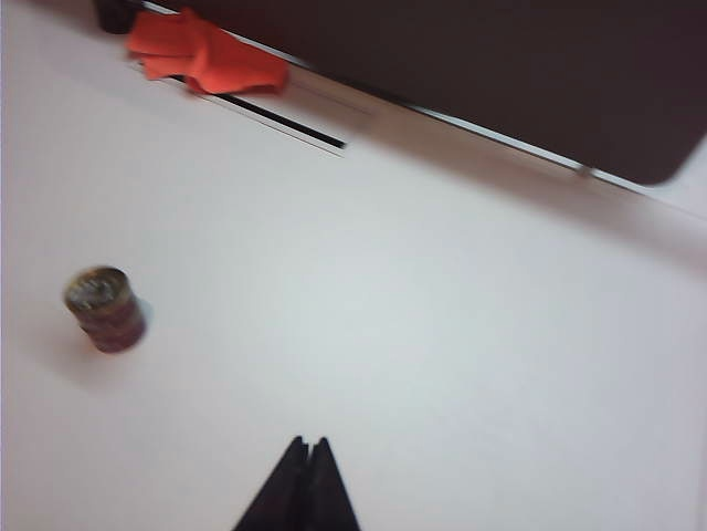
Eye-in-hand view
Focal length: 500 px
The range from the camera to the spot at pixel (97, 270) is 46.5 cm.
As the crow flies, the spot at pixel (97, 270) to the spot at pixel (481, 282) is 40.2 cm.
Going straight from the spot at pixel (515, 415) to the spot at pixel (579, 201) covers 33.3 cm.
